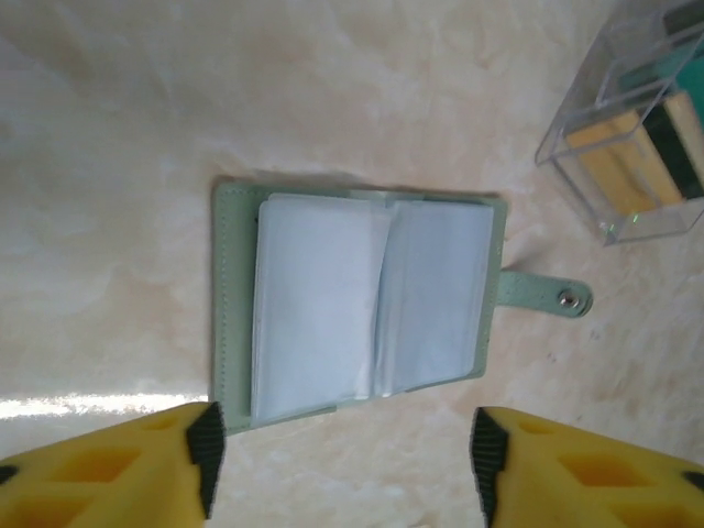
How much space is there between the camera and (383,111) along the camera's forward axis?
19.2 centimetres

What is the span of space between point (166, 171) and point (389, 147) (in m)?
0.097

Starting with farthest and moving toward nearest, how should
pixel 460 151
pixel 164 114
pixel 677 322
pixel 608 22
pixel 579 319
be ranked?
1. pixel 677 322
2. pixel 579 319
3. pixel 608 22
4. pixel 460 151
5. pixel 164 114

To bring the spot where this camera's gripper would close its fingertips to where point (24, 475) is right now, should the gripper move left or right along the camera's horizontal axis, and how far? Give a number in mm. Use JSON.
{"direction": "left", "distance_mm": 47}

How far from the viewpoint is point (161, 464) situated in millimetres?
66

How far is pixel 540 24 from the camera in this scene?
0.230m

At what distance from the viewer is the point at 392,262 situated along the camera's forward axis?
0.201 m

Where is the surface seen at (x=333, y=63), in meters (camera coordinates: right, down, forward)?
(-0.004, -0.083, 0.176)

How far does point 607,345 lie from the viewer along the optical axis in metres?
0.339

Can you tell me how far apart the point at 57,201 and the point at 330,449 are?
0.528ft

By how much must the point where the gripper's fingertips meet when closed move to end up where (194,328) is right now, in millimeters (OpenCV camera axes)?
(-59, -11, 75)

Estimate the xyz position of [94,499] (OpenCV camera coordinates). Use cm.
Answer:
(-3.3, 3.1, 5.6)

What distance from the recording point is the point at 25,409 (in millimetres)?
145

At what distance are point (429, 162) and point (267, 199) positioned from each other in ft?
0.283

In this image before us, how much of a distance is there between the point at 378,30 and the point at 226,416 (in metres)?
0.175

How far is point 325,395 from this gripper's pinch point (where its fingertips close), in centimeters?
11.0

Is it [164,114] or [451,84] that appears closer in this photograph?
[164,114]

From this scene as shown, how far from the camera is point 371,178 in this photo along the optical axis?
7.72 inches

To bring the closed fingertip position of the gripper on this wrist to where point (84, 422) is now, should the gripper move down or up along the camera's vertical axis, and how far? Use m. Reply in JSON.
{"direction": "down", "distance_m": 0.022}

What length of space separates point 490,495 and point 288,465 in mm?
141

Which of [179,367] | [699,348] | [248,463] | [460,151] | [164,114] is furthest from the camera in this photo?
[699,348]

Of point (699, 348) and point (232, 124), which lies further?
point (699, 348)

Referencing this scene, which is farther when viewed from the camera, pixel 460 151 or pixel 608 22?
pixel 608 22

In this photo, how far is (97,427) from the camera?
157 mm

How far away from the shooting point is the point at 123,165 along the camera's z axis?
0.145 meters

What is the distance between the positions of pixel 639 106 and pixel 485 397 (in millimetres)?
184

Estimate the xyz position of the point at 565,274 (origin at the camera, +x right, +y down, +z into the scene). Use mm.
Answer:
(149, 5, 290)
